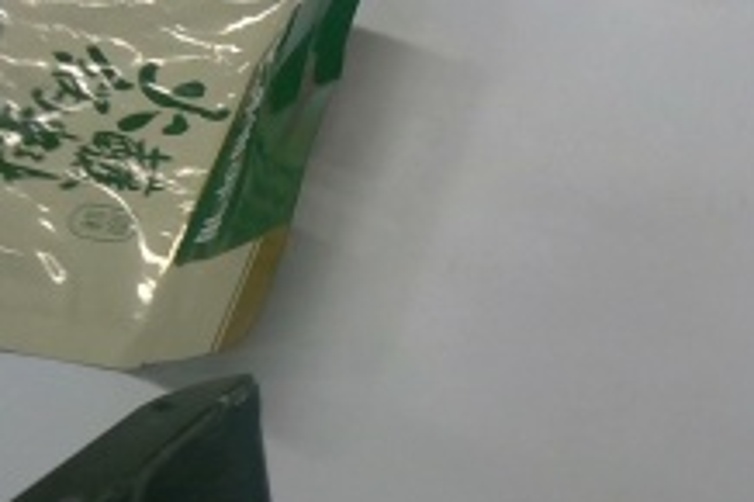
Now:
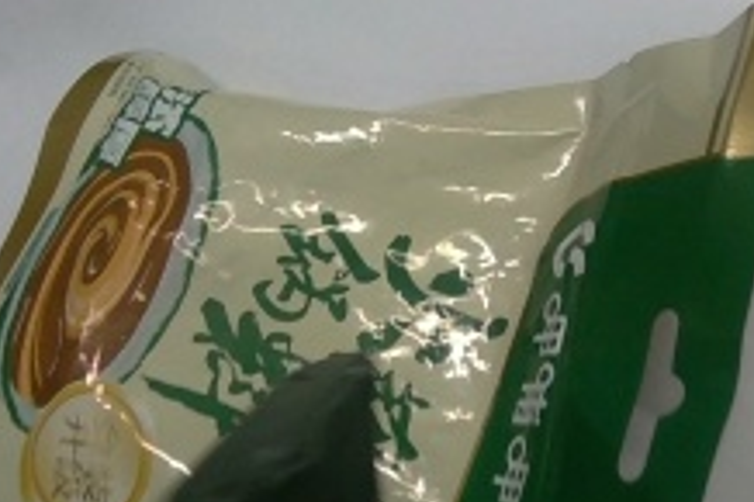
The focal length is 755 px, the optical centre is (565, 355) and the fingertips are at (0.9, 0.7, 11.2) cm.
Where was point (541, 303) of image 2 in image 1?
[250, 91]
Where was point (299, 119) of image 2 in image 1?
out of view
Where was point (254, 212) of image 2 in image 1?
[31, 44]
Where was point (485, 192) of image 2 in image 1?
[215, 34]
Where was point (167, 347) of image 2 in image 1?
out of view
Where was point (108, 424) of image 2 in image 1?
out of view
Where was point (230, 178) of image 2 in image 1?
[9, 22]
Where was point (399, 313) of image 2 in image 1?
[149, 107]
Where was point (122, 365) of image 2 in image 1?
out of view
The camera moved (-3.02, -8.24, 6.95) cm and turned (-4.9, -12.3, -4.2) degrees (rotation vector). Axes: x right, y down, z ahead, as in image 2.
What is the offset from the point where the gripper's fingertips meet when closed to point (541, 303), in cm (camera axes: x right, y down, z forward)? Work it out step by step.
In image 1: (250, 91)
Lens distortion: small
Without the rotation = (250, 91) rotated by (4.9, 12.3, 4.2) degrees = (441, 18)
Disparity in y = 18 - 303 = -285 px
Pixels from centre = 18 - 355 = -337 px
Depth = (focal length × move down - pixels from centre × move ahead) / disparity = (755 × (-8.24) - (-337) × 6.95) / (-285) = (-6221.2 - (-2342.15)) / (-285) = -3879.05 / (-285) = 13.6 cm
Right of the camera = (x - centre x) × depth / focal length = (541 - 565) × 13.6 / 755 = -0.4 cm
Down from the camera = (y - centre y) × depth / focal length = (303 - 355) × 13.6 / 755 = -0.9 cm
Offset = (right, down, depth) - fingertips = (-0.4, -0.9, 13.6) - (0.9, 0.7, 11.2) = (-1.3, -1.6, 2.4) cm
Would closing now pinch that exact spot? no
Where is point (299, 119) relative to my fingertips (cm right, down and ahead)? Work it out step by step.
In image 1: out of view, so can't triangulate
Depth by eye ≈ 15.8 cm
Right of the camera = (x - centre x) × depth / focal length = (299 - 565) × 15.8 / 755 = -5.6 cm
Down from the camera = (y - centre y) × depth / focal length = (119 - 355) × 15.8 / 755 = -4.9 cm
Offset = (right, down, depth) - fingertips = (-5.6, -4.9, 15.8) - (0.9, 0.7, 11.2) = (-6.5, -5.6, 4.6) cm
Would closing now pinch that exact spot? no
